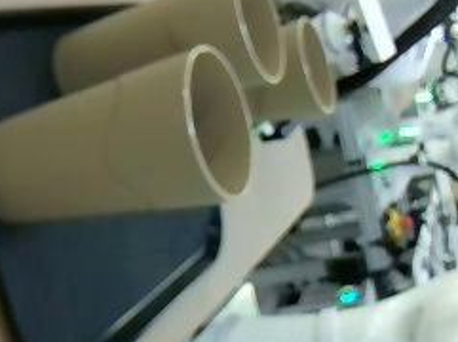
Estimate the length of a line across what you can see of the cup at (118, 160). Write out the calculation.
Actual size ≈ 7.2 cm
Endpoints: (92, 89), (137, 212)
Size in pixels = √((137 - 92)² + (212 - 89)²) = 131 px
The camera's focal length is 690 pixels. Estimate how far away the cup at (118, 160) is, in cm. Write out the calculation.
Depth = focal length · actual size / size in pixels = 690 · 7.2 / 131 = 37.9 cm
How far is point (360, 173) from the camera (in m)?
2.18
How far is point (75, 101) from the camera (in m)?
0.39
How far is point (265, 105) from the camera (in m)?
0.56
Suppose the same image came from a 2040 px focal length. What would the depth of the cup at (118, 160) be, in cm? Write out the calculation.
Depth = focal length · actual size / size in pixels = 2040 · 7.2 / 131 = 112.1 cm
